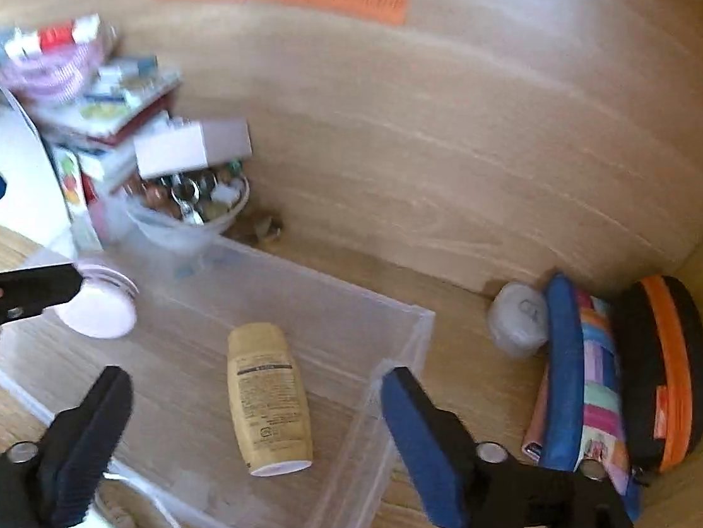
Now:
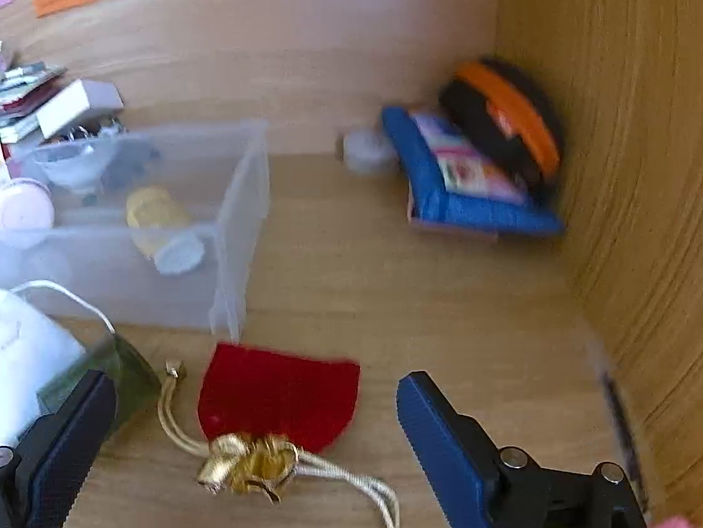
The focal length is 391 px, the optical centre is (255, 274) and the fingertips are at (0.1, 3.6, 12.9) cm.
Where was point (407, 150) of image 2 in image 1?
[561, 355]
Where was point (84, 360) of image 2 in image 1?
out of view
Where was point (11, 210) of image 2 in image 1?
[85, 313]
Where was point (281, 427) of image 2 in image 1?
out of view
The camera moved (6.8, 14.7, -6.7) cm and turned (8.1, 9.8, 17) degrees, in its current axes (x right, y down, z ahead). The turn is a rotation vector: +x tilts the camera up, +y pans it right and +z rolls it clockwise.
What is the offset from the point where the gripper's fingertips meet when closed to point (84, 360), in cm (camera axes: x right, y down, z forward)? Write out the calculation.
Same point in image 1: out of view, so can't triangulate
Estimated depth ≈ 17.1 cm
Right of the camera ≈ -8.1 cm
Down from the camera ≈ 4.1 cm
From the fingertips = (right, down, depth) − fingertips = (-8.1, 4.1, 17.1) − (0.1, 3.6, 12.9) = (-8.2, 0.5, 4.2) cm
Would the fingertips close on that exact spot? no
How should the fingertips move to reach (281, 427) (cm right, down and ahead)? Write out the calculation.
Same point in image 1: out of view, so can't triangulate
Estimated depth ≈ 15.4 cm
Right of the camera ≈ 1.1 cm
Down from the camera ≈ 6.4 cm
From the fingertips = (right, down, depth) − fingertips = (1.1, 6.4, 15.4) − (0.1, 3.6, 12.9) = (1.0, 2.8, 2.5) cm
Would the fingertips close on that exact spot? no
